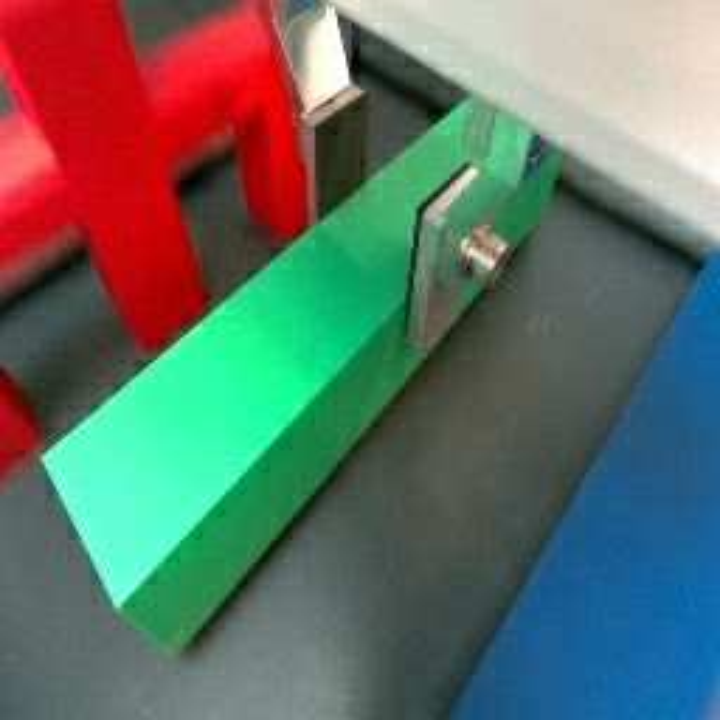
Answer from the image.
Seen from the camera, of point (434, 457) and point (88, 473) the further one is point (434, 457).
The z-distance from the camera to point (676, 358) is 13 cm.
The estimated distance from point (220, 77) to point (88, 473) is 11 cm.
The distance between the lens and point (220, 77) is 15 cm.
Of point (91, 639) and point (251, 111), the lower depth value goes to point (91, 639).
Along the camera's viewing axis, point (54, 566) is 14 cm out.
